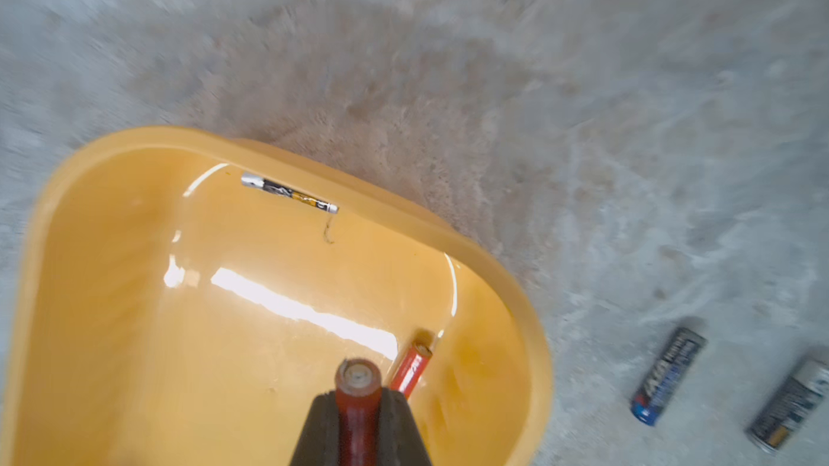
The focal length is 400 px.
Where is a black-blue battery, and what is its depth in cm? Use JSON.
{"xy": [687, 342], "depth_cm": 16.7}
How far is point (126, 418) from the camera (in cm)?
21.9
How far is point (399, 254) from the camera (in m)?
0.179
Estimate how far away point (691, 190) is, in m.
0.161
